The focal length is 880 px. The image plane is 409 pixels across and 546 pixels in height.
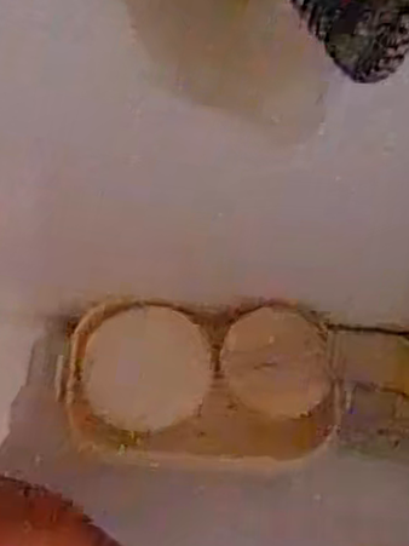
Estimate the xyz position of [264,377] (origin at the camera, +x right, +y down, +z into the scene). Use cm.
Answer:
(2.9, 5.0, 42.2)

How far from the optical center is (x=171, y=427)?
418 mm

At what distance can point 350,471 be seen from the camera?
0.416 m

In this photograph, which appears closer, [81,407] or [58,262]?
[81,407]

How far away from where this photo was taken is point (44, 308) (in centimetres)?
47.1

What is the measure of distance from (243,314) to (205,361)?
0.030 meters

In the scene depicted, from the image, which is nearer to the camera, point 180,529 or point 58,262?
point 180,529

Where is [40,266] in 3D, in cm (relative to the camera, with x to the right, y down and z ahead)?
(-8.7, -0.3, 46.3)

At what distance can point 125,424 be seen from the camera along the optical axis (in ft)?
1.371

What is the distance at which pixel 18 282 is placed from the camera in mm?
466

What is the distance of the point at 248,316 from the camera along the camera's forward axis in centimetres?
42.7

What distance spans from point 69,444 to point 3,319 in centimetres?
9.3

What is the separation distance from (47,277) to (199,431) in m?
0.118

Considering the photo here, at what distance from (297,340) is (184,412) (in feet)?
0.211

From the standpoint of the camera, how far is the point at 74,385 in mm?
421

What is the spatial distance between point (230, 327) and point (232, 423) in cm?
4.6

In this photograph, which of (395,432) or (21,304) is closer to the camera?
(395,432)

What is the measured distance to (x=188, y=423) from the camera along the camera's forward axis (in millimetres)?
419

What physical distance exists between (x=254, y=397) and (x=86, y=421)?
0.081 m

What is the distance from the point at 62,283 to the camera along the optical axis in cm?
46.7

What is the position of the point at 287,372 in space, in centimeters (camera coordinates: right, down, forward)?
(4.0, 4.8, 42.2)
